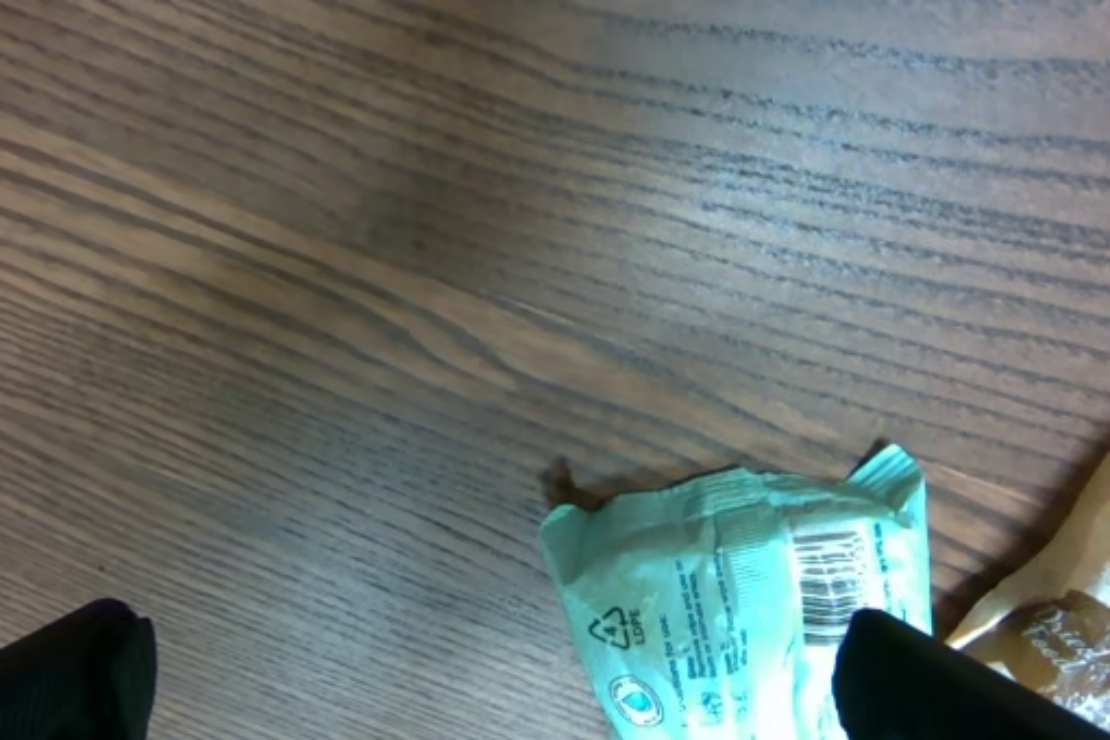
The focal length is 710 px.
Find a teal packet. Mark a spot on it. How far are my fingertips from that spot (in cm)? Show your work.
Where the fingertips would meet: at (473, 643), depth: about 9.5 cm
Teal packet: at (719, 573), depth: about 14.6 cm
Ahead = object depth - fingertip depth = 14.6 - 9.5 = 5.1 cm
Right of the fingertips: about 5.0 cm
Down from the fingertips: about 0.4 cm
Total distance = sqrt(ahead^2 + right^2 + down^2) = sqrt(5.1^2 + 5.0^2 + 0.4^2) = 7.2 cm
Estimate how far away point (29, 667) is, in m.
0.074
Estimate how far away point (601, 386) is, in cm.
15.9
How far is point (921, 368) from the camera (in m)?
0.150
